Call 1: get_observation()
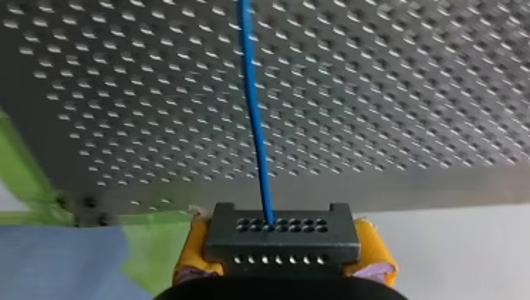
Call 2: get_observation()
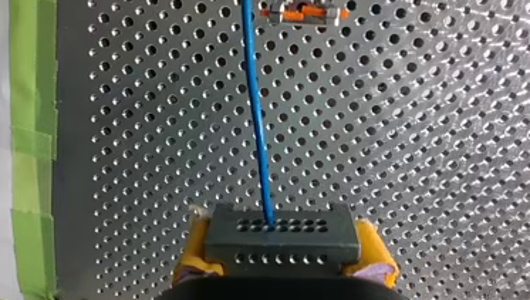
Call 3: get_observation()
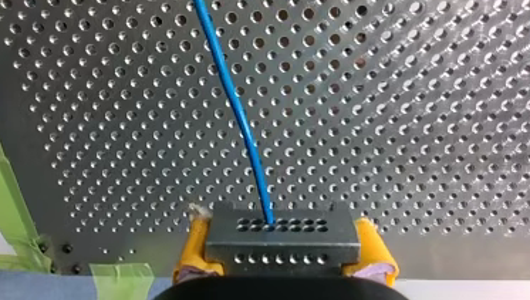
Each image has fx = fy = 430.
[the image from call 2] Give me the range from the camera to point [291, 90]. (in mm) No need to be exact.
377
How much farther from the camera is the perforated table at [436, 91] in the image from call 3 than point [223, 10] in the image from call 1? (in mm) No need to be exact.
61
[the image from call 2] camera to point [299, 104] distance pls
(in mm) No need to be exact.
381
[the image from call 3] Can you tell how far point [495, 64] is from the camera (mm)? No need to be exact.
335
